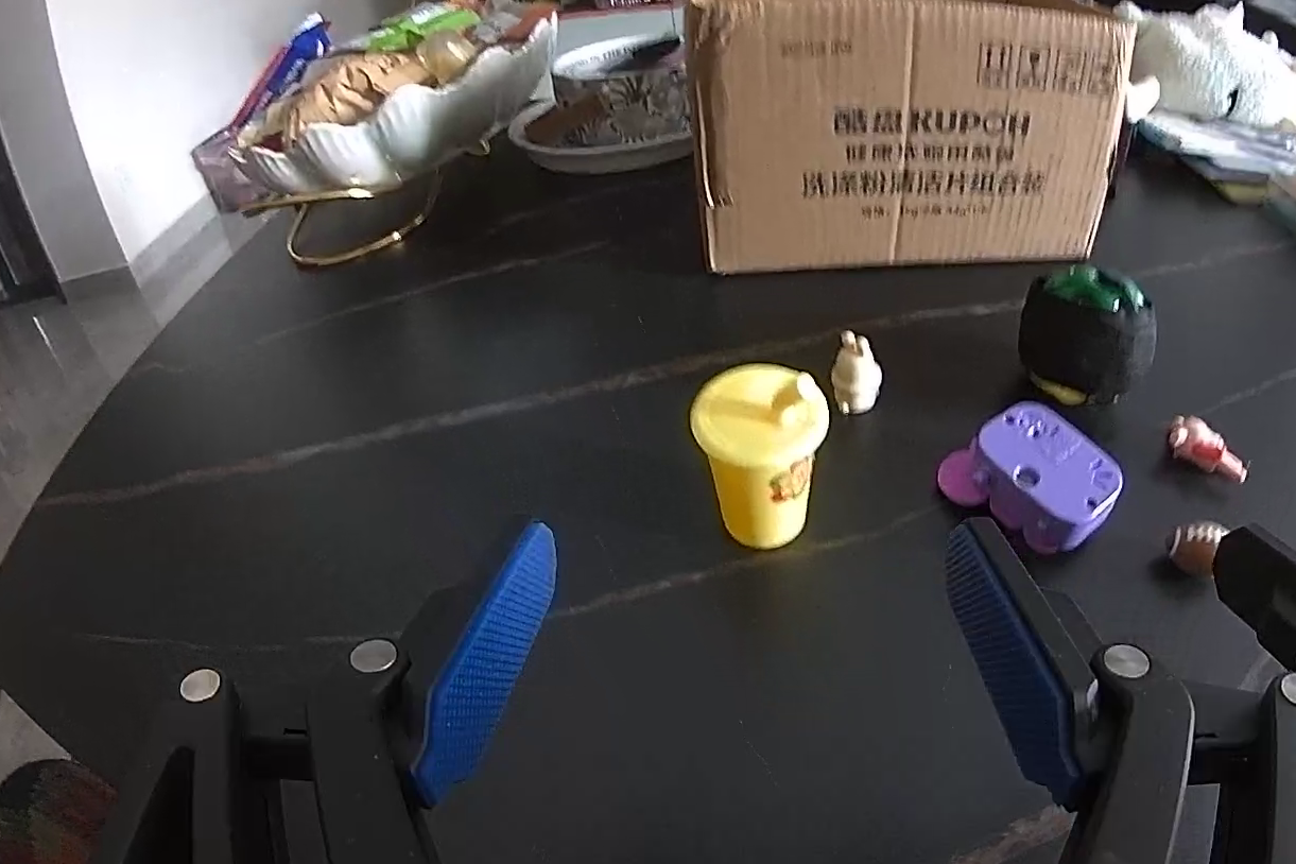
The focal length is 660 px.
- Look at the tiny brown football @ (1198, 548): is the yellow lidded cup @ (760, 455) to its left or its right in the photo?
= left
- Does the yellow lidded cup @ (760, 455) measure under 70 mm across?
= yep
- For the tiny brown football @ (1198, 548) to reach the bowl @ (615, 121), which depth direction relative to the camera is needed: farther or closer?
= farther
